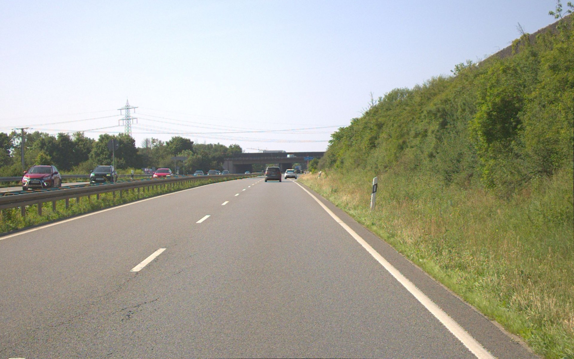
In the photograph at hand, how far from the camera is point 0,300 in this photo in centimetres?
1131

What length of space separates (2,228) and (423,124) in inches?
1291

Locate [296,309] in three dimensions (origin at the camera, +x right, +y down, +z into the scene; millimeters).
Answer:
(120, 1370, 10557)

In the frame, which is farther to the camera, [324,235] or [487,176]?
[487,176]

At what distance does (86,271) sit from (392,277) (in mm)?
4209

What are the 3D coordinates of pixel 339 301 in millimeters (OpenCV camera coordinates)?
(604, 1375, 11299)

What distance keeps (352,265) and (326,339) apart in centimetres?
659

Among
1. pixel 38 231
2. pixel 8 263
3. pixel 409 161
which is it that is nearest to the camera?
pixel 8 263

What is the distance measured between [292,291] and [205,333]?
3122mm

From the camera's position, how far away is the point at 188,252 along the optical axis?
17.3 meters

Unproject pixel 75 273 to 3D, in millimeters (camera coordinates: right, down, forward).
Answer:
(-2891, 1336, 14147)

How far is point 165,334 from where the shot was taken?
9.09 meters

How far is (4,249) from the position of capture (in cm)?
1812

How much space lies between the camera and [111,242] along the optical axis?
64.6ft

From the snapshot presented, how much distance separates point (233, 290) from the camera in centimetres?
1227

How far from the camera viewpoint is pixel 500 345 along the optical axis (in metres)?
8.52

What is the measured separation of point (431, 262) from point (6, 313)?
21.9 feet

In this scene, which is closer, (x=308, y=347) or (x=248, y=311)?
(x=308, y=347)

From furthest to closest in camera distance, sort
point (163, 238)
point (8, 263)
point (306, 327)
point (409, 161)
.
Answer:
point (409, 161), point (163, 238), point (8, 263), point (306, 327)

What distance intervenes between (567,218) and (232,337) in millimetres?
11651

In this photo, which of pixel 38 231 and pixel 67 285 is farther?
pixel 38 231

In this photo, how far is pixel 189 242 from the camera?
64.2 feet

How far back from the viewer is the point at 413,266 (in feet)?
49.6
